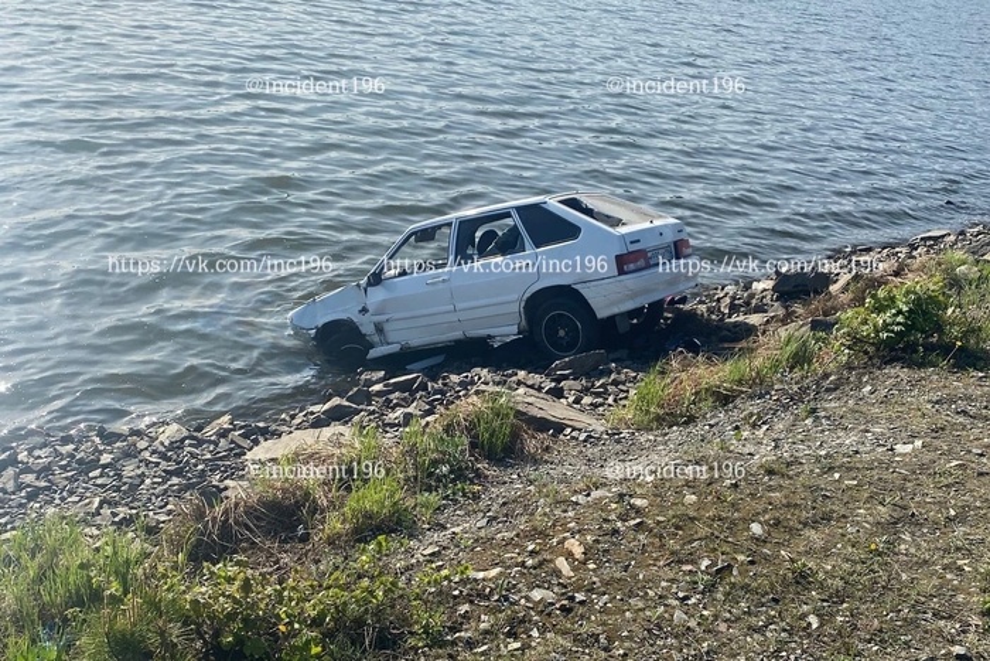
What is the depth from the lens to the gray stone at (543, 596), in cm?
597.7
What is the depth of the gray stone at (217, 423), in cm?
1135.2
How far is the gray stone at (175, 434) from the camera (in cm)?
1081.2
